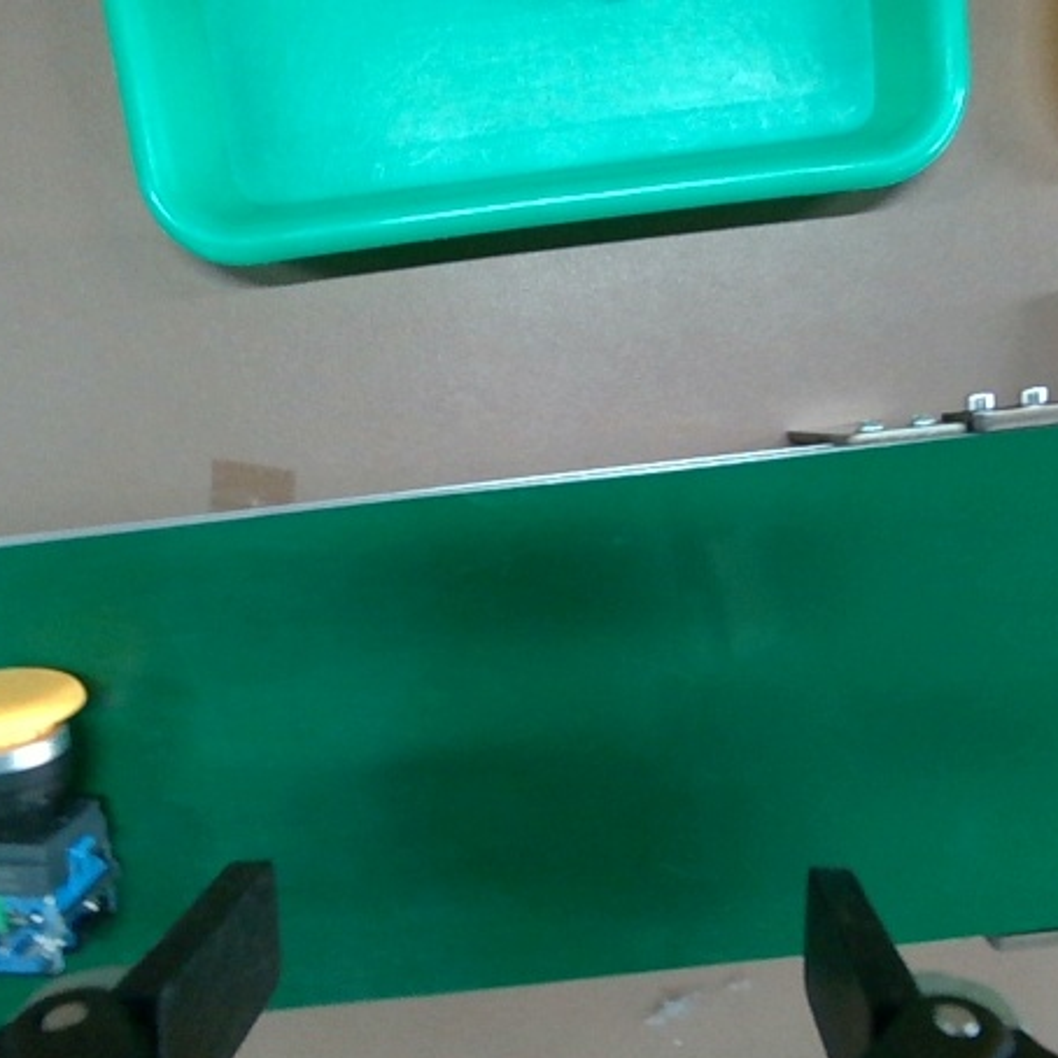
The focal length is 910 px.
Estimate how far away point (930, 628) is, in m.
0.250
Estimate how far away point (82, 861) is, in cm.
24.5
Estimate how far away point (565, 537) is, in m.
0.245
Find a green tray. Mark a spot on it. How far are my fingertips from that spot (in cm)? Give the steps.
Where the fingertips would meet: at (550, 891), depth ≈ 16.4 cm
Green tray: at (294, 127), depth ≈ 28.9 cm
Ahead = object depth - fingertip depth = 28.9 - 16.4 = 12.5 cm
Right of the fingertips ≈ -9.1 cm
Down from the fingertips ≈ -20.1 cm
Total distance = √(ahead² + right² + down²) = √(12.5² + (-9.1)² + (-20.1)²) = 25.4 cm
